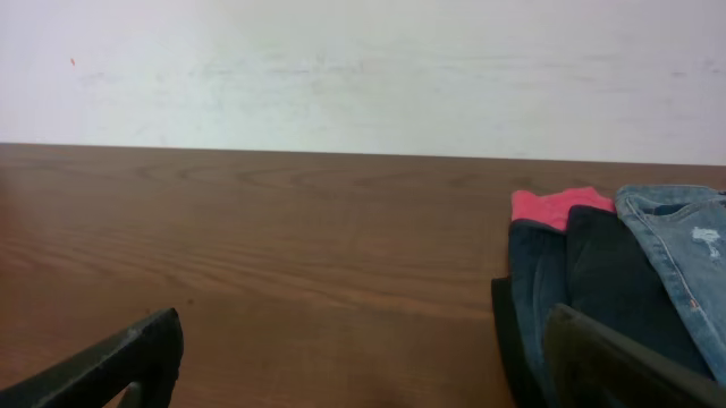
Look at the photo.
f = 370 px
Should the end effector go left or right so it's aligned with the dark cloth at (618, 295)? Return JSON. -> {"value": "right"}
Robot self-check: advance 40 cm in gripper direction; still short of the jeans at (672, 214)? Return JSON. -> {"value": false}
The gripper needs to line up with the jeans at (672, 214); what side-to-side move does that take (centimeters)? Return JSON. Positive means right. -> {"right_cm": 30.6}
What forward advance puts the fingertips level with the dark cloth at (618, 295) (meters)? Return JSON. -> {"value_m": 0.147}
